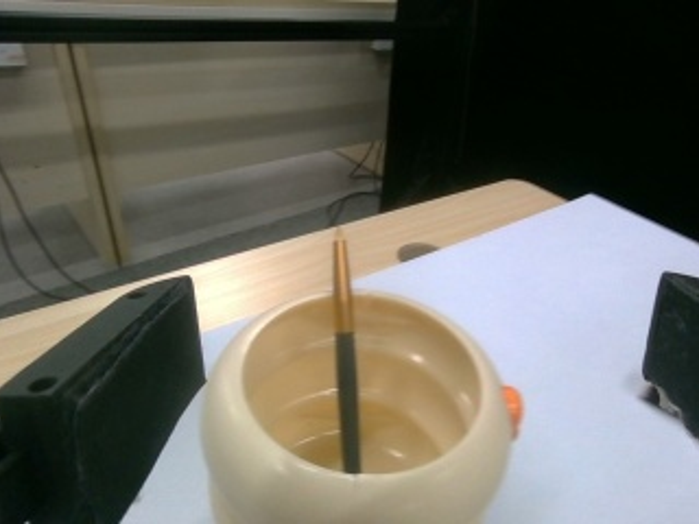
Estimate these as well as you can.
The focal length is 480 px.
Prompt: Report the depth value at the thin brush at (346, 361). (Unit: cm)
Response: 17.5 cm

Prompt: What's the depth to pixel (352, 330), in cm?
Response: 17.8 cm

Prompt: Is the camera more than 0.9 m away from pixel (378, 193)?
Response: Yes

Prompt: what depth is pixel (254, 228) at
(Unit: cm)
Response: 177.0 cm

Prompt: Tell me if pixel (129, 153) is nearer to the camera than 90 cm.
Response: No

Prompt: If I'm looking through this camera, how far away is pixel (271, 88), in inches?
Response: 57.7 in

